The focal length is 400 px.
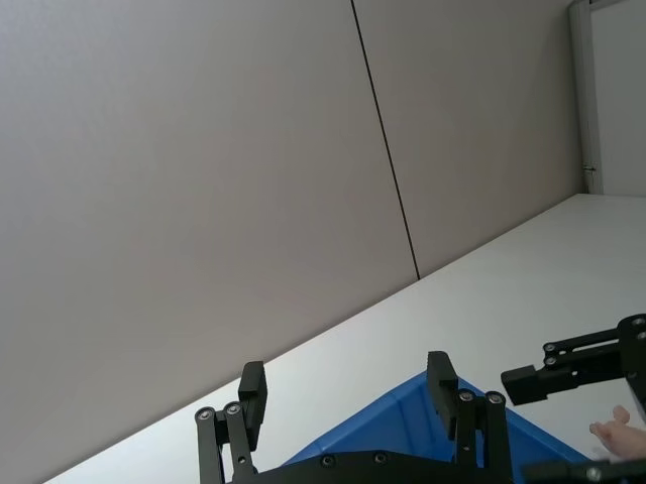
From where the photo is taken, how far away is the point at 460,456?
0.139m

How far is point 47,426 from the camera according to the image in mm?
449

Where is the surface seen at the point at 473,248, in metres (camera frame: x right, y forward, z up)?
(0.264, 0.704, -0.022)

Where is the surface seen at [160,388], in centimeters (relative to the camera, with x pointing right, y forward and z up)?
(-20.8, 50.3, -19.5)

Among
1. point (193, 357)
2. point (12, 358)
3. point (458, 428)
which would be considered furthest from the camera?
point (193, 357)

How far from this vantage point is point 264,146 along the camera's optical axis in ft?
1.695

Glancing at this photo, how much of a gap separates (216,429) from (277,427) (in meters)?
0.312

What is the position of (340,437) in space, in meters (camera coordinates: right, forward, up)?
(0.012, 0.301, -0.153)

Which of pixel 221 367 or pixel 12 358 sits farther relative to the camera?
pixel 221 367

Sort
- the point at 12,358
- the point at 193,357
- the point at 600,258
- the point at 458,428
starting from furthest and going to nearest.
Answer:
the point at 600,258 → the point at 193,357 → the point at 12,358 → the point at 458,428

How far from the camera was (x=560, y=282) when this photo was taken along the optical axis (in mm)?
534

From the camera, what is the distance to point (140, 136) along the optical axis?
1.484 ft

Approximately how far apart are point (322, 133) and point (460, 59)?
0.880ft

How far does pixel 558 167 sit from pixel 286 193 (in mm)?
556

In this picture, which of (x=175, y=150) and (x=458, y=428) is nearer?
(x=458, y=428)

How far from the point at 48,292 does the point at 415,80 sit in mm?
556

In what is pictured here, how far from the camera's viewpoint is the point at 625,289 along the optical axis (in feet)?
1.584

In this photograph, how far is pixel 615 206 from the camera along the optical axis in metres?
0.696

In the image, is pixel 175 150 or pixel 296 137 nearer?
pixel 175 150

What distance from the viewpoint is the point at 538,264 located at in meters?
0.594

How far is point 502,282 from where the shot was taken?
0.575 meters

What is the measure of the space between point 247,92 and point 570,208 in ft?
2.040

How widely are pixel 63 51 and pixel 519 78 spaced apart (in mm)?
670
